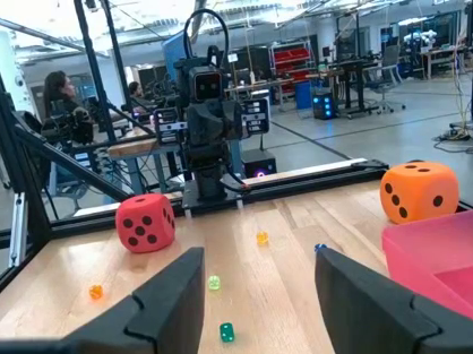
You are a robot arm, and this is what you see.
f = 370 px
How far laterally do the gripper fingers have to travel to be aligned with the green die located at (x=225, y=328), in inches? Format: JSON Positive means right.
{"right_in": -0.6}
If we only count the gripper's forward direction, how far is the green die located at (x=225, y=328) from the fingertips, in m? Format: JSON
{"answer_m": 0.211}
